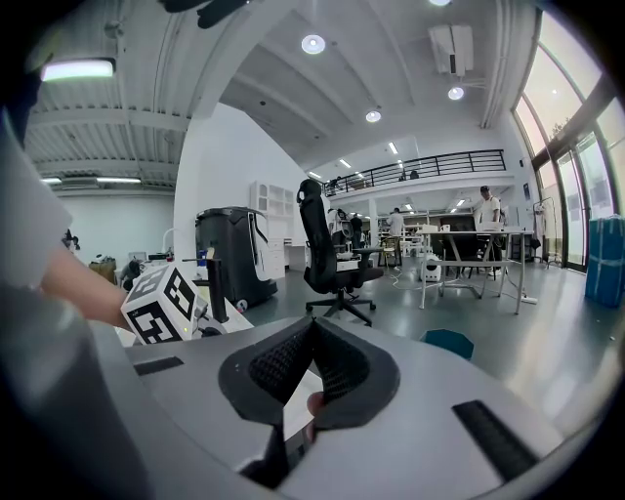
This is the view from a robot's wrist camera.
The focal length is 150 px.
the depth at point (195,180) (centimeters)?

140.0 cm

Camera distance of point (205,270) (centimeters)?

44.2 cm

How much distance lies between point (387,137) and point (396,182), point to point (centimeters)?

211.1 cm

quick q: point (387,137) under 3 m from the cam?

No

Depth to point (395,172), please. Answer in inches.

214.1 in

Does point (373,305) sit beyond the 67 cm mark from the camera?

Yes

